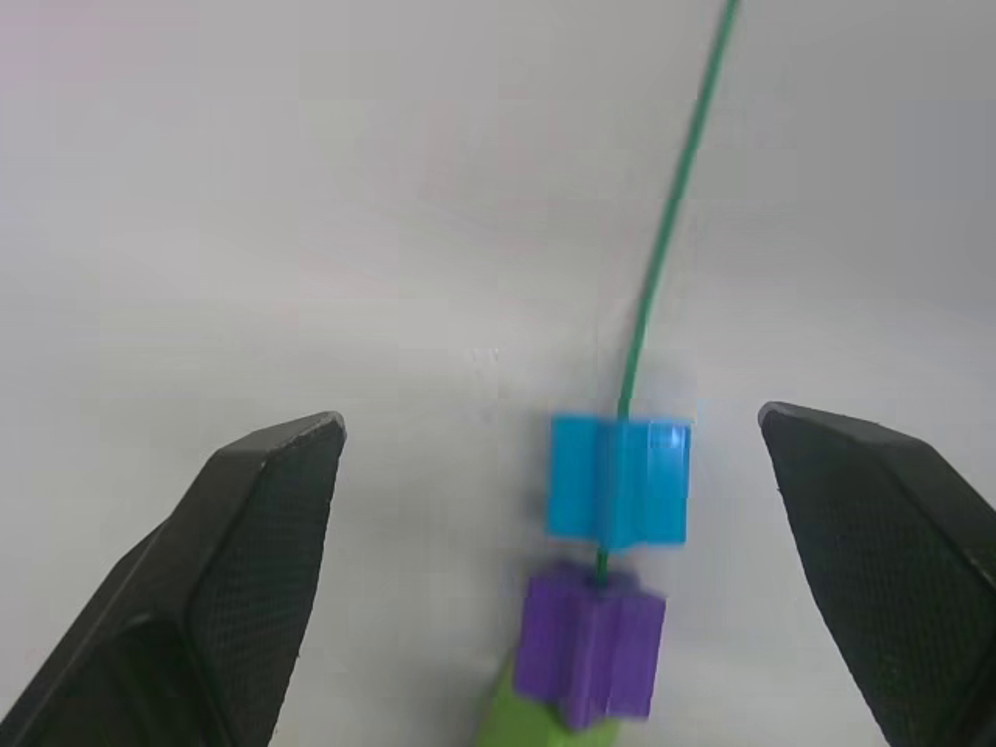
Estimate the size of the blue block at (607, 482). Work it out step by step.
Physical span: about 2.9 cm
Opposite edges: (552, 480), (687, 487)
Span in pixels = sqrt((687 - 552)^2 + (487 - 480)^2) = 135 px
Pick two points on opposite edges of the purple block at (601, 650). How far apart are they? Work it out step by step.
Physical span: about 2.9 cm
Opposite edges: (520, 638), (657, 659)
Span in pixels = sqrt((657 - 520)^2 + (659 - 638)^2) = 139 px
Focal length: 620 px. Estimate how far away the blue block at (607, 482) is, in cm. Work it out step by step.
Depth = focal length * physical span / span in pixels = 620 * 2.9 / 135 = 13.3 cm
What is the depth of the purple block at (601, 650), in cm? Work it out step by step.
Depth = focal length * physical span / span in pixels = 620 * 2.9 / 139 = 12.9 cm
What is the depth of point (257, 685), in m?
0.068
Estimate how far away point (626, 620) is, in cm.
12.7
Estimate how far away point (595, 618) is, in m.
0.126
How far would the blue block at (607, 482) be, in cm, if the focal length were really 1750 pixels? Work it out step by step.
Depth = focal length * physical span / span in pixels = 1750 * 2.9 / 135 = 37.6 cm
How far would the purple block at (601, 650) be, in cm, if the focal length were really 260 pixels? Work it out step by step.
Depth = focal length * physical span / span in pixels = 260 * 2.9 / 139 = 5.4 cm
